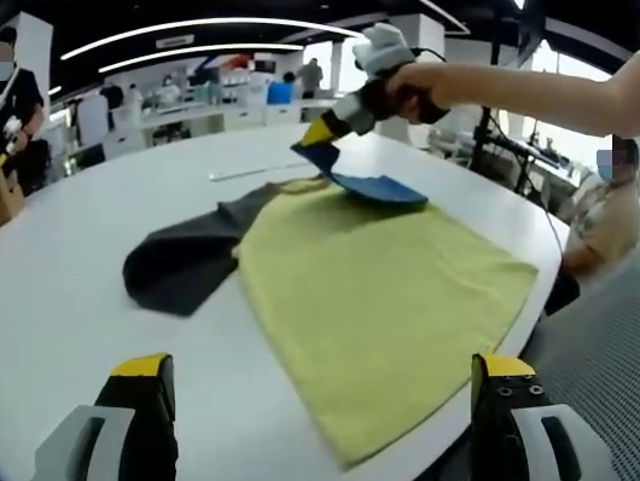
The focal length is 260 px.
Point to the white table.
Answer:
(57,328)

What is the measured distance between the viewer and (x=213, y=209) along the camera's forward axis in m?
0.399

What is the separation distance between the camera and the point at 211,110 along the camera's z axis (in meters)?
2.201

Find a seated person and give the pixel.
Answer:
(600,207)

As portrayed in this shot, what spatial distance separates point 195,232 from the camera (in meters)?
0.286

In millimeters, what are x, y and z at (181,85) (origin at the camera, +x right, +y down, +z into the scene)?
(-3326, -3782, 4709)

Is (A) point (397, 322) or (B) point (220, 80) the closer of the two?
(A) point (397, 322)

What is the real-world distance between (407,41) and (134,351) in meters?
4.972

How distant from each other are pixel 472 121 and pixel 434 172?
436.1 centimetres

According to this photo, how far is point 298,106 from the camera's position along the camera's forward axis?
2410 mm

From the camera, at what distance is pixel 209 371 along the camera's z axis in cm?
17.3

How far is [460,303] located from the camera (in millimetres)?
246

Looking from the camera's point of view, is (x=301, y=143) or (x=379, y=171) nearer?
(x=301, y=143)

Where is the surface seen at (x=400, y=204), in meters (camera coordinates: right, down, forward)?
(0.142, -0.064, 0.437)

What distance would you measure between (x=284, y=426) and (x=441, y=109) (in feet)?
1.151

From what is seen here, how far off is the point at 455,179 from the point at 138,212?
0.754 meters

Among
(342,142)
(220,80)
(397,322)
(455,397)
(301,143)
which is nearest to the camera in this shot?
(455,397)

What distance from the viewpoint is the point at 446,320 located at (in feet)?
0.744

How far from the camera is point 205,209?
0.398m
